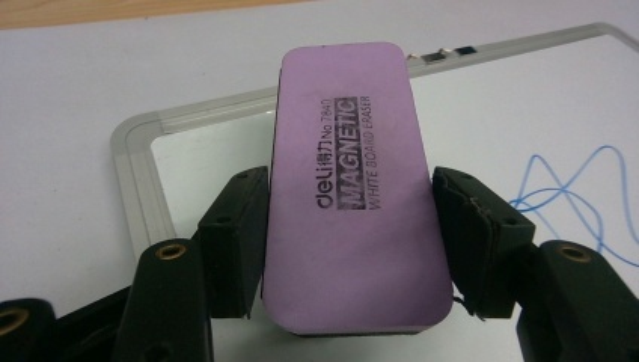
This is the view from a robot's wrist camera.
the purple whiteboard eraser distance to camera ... 0.086 metres
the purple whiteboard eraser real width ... 0.048 metres
